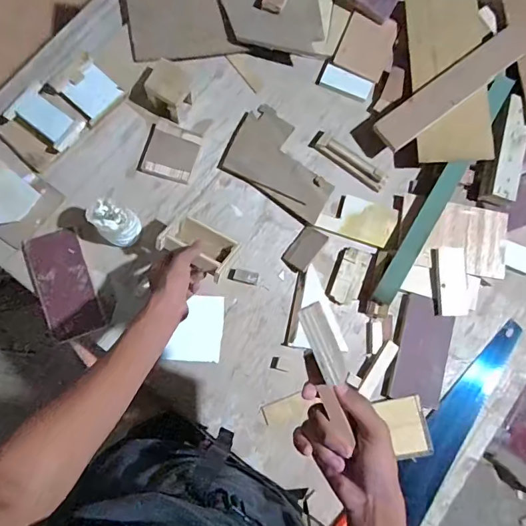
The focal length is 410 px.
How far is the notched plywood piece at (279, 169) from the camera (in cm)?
77.9
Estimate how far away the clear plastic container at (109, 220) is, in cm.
70.2
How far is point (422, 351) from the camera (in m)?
0.731
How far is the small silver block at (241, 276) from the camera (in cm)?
75.1
